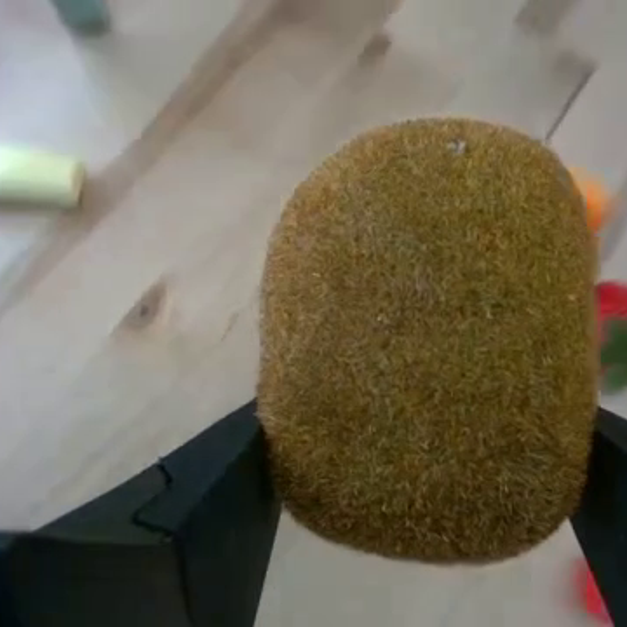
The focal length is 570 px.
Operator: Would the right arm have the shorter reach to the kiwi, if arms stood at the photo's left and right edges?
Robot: yes
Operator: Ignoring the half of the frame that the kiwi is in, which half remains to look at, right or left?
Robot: left
